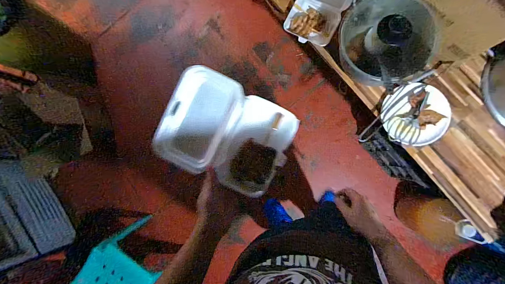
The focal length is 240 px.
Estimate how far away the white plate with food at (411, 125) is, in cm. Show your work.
Endpoints: (379, 114), (451, 114)
Actual size ≈ 23.1 cm
Size in the image = 451 − 379 = 72 px
Distance = focal length × actual size / size in the image = 240 × 23.1 / 72 = 77.0 cm
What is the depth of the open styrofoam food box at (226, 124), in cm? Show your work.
Endpoints: (167, 105), (283, 163)
Actual size ≈ 23.6 cm
Size in the image = √((283 − 167)² + (163 − 105)²) = 130 px
Distance = focal length × actual size / size in the image = 240 × 23.6 / 130 = 43.6 cm
